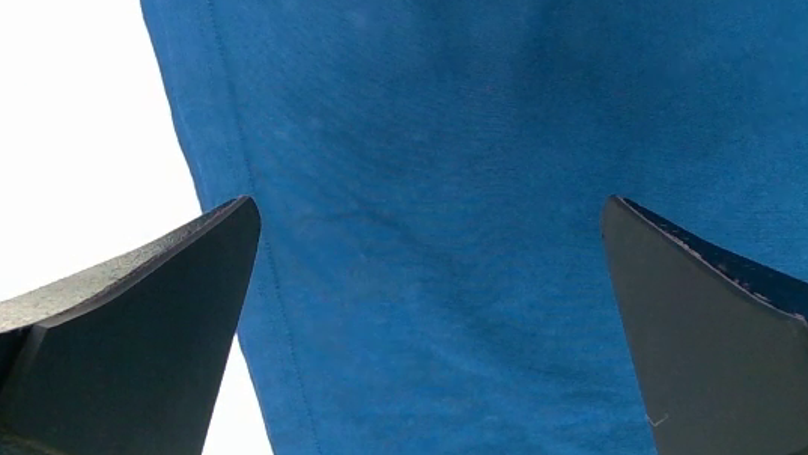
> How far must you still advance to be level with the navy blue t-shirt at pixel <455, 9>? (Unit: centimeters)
7.1
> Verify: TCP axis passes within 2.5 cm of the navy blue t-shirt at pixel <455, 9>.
yes
